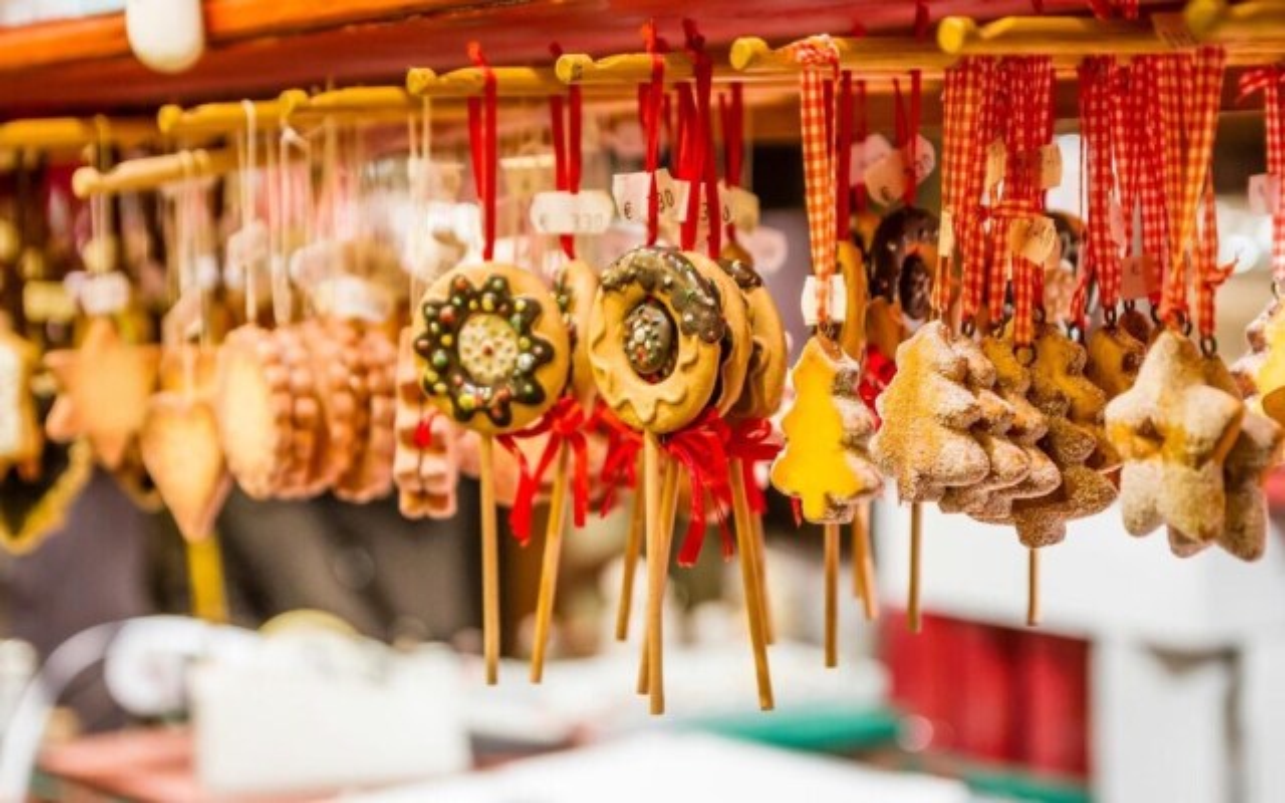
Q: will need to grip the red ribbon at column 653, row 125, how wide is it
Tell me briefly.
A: I'd put it at 0.6 centimeters.
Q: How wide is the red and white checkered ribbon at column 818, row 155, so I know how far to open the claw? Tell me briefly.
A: I'd put it at 1.1 centimeters.
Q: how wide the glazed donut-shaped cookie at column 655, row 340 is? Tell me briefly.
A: Just about 7.1 centimeters.
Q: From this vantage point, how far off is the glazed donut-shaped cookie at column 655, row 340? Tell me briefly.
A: The glazed donut-shaped cookie at column 655, row 340 sits about 108.3 centimeters away.
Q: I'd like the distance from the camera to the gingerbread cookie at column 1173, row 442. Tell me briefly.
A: Estimated at 95.9 centimeters.
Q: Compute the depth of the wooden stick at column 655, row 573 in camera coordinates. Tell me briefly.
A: About 108.5 centimeters from the camera.
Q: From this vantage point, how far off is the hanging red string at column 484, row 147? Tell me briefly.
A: It's roughly 119.2 centimeters from the lens.
